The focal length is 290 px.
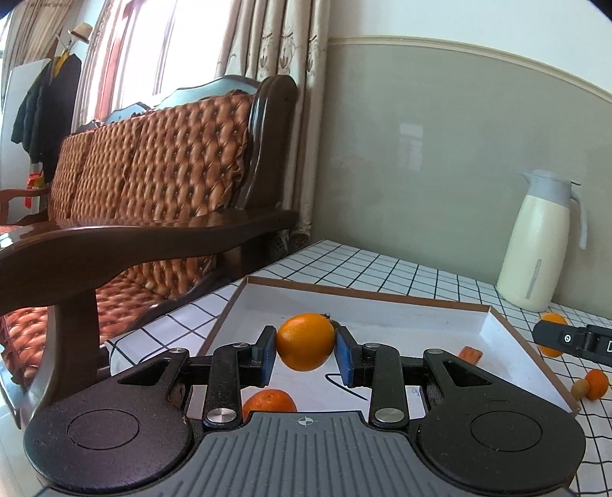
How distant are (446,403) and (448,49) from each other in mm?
765

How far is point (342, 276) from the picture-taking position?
19.95 inches

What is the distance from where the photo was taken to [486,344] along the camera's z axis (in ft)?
1.042

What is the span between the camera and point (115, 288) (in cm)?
64.9

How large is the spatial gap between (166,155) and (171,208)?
0.559 feet

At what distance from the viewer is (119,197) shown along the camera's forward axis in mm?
780

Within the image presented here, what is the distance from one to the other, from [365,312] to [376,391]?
0.902 feet

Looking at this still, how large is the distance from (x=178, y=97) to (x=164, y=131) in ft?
0.468

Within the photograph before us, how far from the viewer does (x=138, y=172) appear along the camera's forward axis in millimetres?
736

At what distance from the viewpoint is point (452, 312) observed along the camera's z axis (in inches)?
13.19

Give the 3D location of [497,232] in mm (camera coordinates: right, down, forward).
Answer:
(438, -73, 548)

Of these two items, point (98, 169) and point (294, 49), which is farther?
point (98, 169)

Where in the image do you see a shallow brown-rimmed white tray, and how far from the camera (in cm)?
(493,311), 32.8 cm

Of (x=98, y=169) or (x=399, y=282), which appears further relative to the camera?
(x=98, y=169)

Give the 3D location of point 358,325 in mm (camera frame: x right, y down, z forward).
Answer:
(64, 76, 343)

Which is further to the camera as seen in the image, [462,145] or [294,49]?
[294,49]

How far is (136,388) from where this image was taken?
6.4cm

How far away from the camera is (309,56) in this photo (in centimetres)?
59.3
